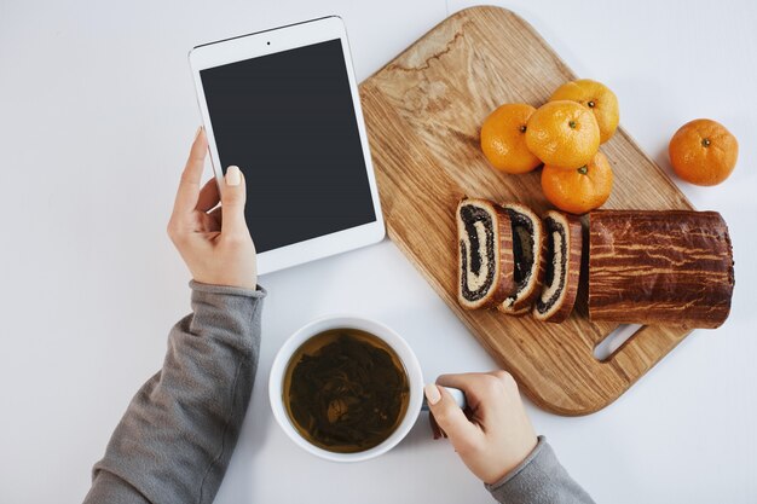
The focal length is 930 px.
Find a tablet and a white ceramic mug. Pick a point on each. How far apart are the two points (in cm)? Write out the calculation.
Tablet: pixel (290, 138), depth ≈ 80.1 cm
White ceramic mug: pixel (377, 332), depth ≈ 73.1 cm
Offset in the image plane ≈ 17.9 cm
Depth offset = 80.1 − 73.1 = 7.0 cm
Distance = √(offset in the image plane² + depth offset²) = √(17.9² + 7.0²) = 19.2 cm
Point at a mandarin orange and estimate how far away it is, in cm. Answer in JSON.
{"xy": [562, 134], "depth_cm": 76.6}
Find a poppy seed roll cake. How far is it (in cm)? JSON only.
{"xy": [525, 259], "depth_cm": 82.3}
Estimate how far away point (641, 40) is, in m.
0.893
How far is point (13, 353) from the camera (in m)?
0.833
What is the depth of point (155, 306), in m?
0.839
